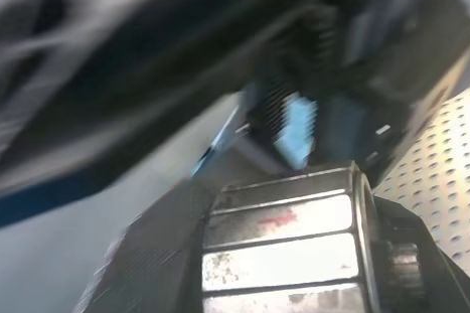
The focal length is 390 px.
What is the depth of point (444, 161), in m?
0.339
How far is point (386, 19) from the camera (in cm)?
8.1
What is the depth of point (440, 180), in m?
0.326
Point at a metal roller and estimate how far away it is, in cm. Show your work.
Pixel: (285, 275)
Opposite edges: (204, 306), (365, 284)
Size in the image = √((365 - 204)² + (306 - 284)²) = 162 px
Physical size ≈ 2.7 cm
Distance from the camera = focal length · physical size / size in the image = 390 · 2.7 / 162 = 6.5 cm
